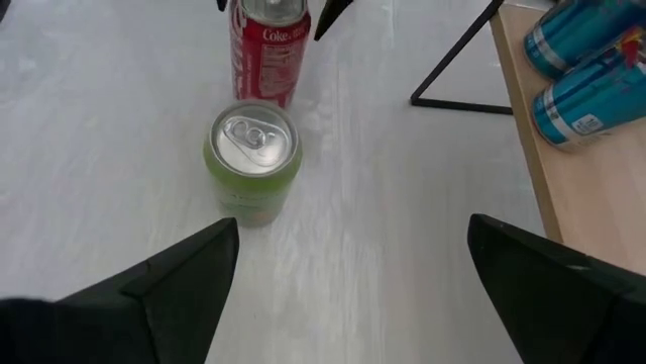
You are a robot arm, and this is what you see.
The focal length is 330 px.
> in the frame, does the red can near (x=270, y=21) sit left or right of the blue can near (x=593, y=101)?
Left
> Please indicate whether the robot's gripper is to the left or right of the green can near (x=252, y=146) in the image.
Right
> Is the gripper's fingertip position short of the blue can near (x=593, y=101) after moving 60mm forward?
Yes
> Tell me if the red can near (x=270, y=21) is up or down from the blue can near (x=593, y=101) in this photo.
Up
